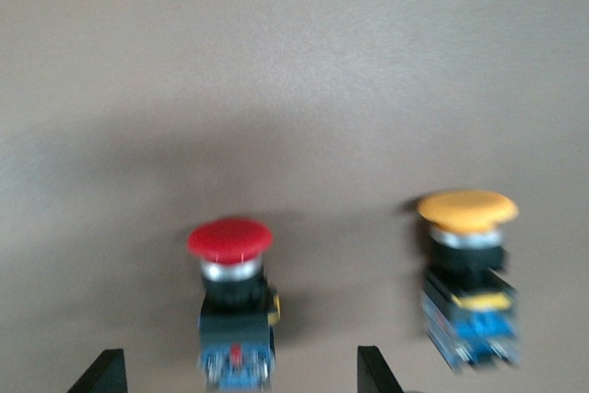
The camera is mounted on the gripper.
Input: How far would my fingertips travel in a straight line to get to the red-capped button at pixel (231, 306)? Tell me briefly.
Output: Distance is 3 centimetres.
Input: How far must the fingertips go to be at the orange-capped button at pixel (469, 271)? Tell me briefly.
Output: That's about 11 centimetres.
